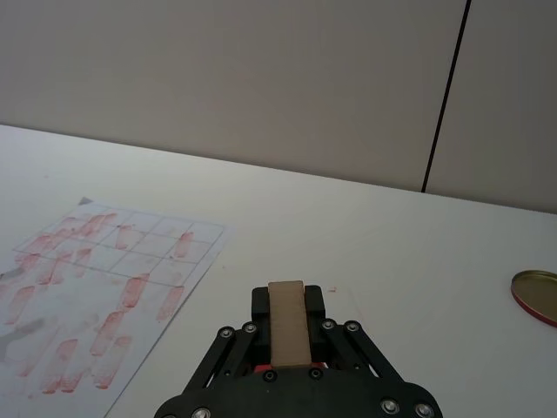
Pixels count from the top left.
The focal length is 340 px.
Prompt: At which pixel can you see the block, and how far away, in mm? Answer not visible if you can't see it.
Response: (x=289, y=321), 133 mm

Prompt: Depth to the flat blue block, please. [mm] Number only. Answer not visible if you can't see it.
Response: not visible

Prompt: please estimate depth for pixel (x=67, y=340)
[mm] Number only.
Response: 254

